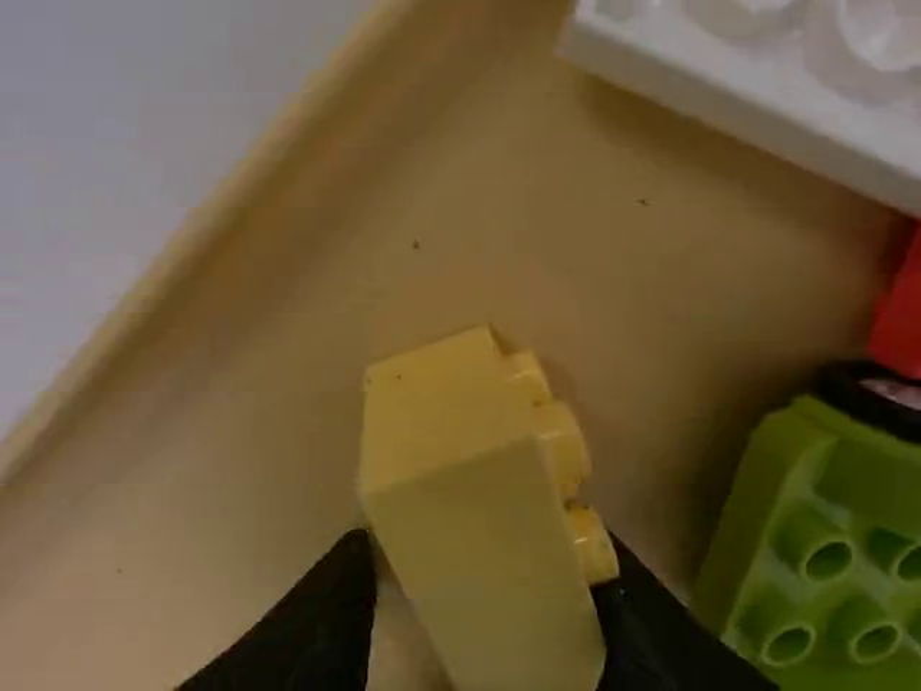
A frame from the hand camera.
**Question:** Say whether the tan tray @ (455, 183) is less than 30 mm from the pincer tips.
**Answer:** no

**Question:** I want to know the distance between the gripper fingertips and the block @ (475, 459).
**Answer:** approximately 4 cm

